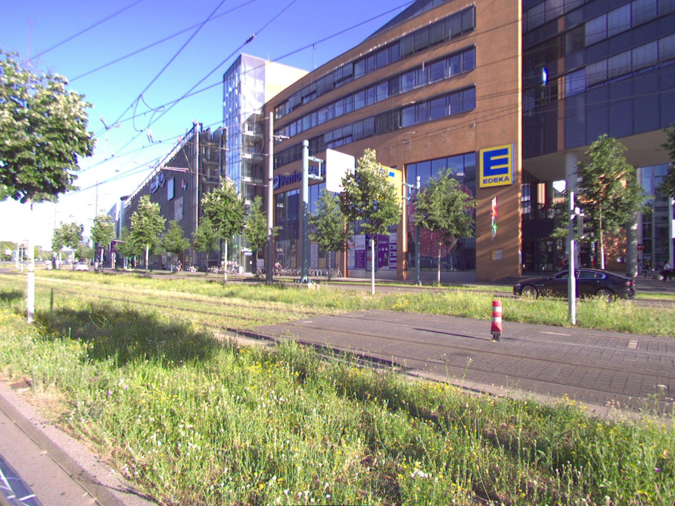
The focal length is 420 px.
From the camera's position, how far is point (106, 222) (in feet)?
135

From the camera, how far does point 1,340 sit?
670cm

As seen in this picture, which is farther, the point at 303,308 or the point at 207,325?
the point at 303,308

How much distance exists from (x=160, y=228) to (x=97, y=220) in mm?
11527

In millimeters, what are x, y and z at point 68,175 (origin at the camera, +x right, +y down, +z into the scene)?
(-5462, -1526, 8397)

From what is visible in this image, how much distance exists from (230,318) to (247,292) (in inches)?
381

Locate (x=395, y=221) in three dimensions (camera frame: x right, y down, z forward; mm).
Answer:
(2423, -1275, 17604)

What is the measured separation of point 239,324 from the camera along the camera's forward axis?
36.9ft

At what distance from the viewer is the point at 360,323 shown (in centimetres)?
1137

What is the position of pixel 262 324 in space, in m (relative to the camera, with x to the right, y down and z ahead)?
(-2.02, 1.86, 11.28)

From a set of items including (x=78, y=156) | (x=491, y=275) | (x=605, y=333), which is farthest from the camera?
(x=491, y=275)

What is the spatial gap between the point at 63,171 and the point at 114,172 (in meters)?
14.0

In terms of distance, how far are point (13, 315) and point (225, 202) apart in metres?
15.4

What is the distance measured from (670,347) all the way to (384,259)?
3215 centimetres

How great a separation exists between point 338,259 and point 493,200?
17733 mm

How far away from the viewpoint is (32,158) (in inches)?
311

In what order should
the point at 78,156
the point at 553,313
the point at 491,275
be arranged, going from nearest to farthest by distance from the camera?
the point at 78,156 < the point at 553,313 < the point at 491,275

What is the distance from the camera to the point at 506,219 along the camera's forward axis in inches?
1277

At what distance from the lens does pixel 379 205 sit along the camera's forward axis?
17.3 metres

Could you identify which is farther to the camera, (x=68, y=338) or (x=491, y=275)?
(x=491, y=275)

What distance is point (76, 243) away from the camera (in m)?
48.0

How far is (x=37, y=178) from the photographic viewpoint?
8179mm

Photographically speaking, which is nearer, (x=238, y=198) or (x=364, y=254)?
(x=238, y=198)
